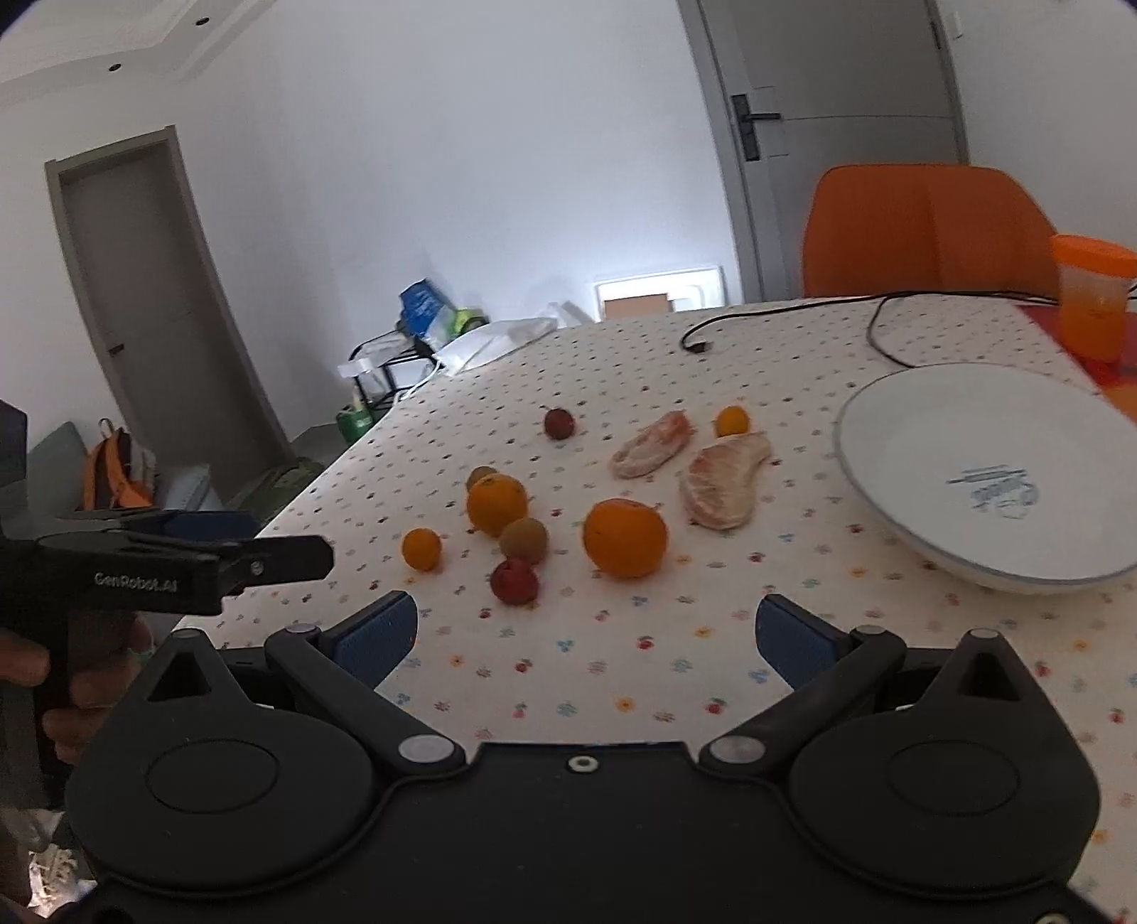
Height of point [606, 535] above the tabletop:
28 mm
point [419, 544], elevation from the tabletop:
18 mm
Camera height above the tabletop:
186 mm
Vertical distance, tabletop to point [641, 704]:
0 mm
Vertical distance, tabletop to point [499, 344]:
16 mm
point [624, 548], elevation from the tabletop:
24 mm
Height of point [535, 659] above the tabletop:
0 mm
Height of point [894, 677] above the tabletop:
107 mm
